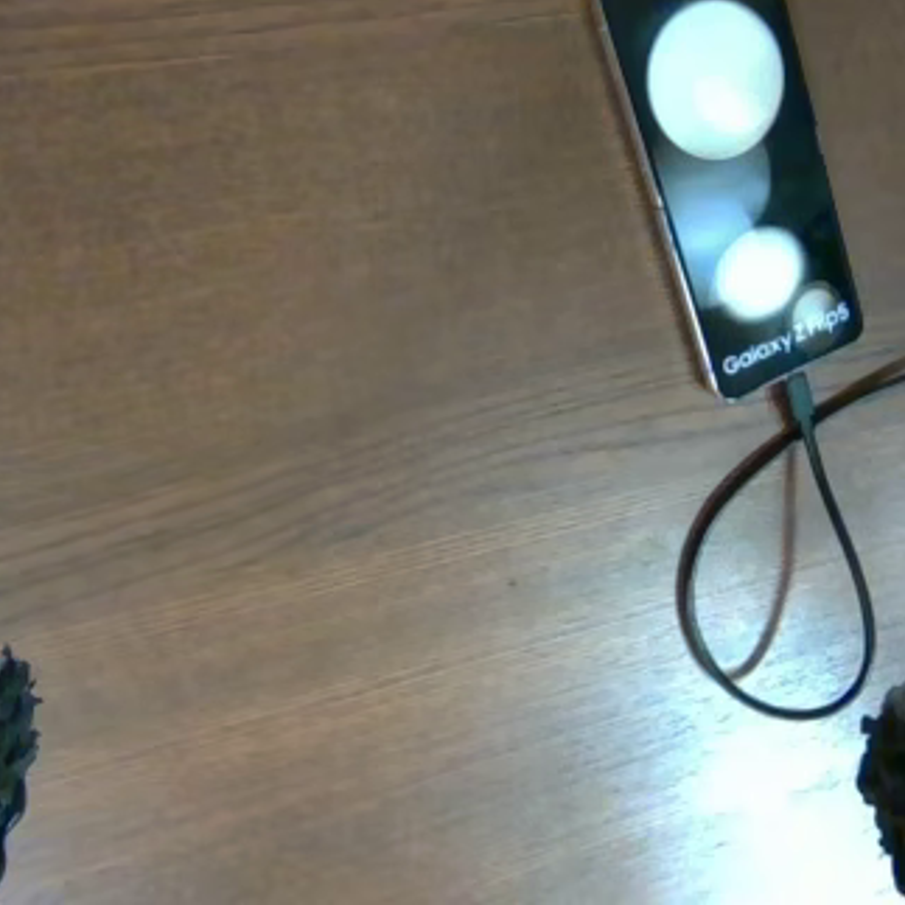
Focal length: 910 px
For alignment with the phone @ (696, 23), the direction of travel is right.
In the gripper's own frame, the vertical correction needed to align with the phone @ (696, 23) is 5.1 cm up.
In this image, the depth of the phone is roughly 32.2 cm.
